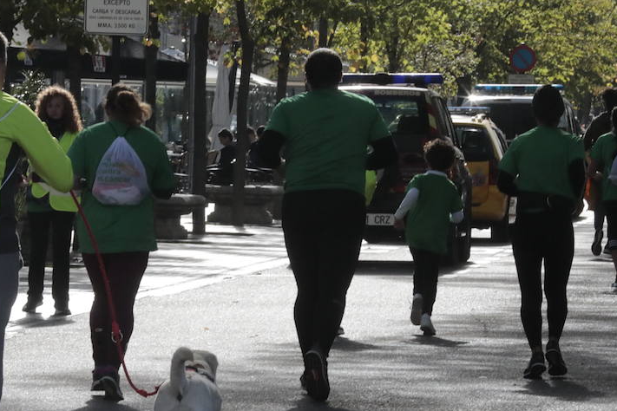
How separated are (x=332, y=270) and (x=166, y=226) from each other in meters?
16.9

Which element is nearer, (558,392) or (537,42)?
(558,392)

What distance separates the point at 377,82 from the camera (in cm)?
2840

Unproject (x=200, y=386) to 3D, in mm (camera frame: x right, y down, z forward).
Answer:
(-370, 623, 7296)

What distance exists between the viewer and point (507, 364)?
12.5m

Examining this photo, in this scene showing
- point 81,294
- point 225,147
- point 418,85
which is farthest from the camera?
point 225,147

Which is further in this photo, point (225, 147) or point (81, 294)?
point (225, 147)

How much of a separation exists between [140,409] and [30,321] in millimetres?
5000

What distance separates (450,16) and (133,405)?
146ft

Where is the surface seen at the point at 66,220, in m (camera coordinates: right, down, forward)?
(-1.78, 0.11, 15.59)

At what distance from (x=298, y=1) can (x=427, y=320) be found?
63.0 ft

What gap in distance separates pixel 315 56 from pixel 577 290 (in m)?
8.81

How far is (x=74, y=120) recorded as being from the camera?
1471cm

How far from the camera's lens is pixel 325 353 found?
10.7 m

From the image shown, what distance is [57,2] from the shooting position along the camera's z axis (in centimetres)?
2251

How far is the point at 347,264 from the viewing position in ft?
35.3

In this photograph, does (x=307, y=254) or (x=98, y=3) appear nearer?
(x=307, y=254)

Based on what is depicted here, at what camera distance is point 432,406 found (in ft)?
34.1

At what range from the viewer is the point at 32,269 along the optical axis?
51.3ft

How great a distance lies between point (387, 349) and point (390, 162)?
2.80 meters

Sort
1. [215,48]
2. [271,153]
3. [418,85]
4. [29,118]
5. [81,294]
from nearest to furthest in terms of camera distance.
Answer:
[29,118] < [271,153] < [81,294] < [418,85] < [215,48]

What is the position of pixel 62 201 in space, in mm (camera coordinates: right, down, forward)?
(-1757, -28, 15173)

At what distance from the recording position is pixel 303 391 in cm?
1095
